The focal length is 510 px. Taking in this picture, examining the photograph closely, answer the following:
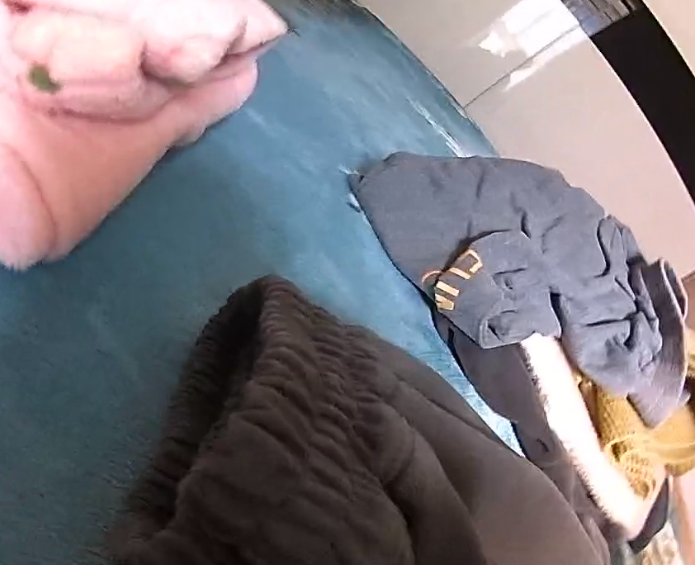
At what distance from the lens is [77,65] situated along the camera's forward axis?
0.132 m

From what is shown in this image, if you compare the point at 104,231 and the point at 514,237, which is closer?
the point at 104,231

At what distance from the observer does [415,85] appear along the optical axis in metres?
1.050

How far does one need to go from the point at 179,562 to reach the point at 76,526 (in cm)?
4.3

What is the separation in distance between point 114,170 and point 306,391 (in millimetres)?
106

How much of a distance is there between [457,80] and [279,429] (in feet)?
5.841

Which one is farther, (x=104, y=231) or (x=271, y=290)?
(x=104, y=231)

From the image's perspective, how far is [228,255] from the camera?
231 mm

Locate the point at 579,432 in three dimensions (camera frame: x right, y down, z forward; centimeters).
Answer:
(18.6, 10.5, 36.1)

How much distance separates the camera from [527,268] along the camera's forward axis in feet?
1.207

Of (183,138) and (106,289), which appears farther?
(183,138)

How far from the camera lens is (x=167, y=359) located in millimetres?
166

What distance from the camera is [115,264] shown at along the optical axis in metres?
0.174

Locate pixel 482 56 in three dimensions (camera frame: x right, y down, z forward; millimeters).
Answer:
(481, -801, 1605)

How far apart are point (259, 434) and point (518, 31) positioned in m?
1.821

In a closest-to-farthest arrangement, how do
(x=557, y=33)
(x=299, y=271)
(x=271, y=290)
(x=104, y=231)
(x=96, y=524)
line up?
(x=96, y=524) → (x=271, y=290) → (x=104, y=231) → (x=299, y=271) → (x=557, y=33)

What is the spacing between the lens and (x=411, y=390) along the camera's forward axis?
15.7cm

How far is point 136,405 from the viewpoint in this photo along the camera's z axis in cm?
14.5

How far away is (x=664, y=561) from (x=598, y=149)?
56.29 inches

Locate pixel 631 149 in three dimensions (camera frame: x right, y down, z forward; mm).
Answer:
(1040, -553, 1631)

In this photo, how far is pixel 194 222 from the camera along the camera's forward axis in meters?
0.227

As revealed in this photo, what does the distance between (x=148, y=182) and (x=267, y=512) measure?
17.9cm

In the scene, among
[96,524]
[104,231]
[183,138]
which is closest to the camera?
[96,524]
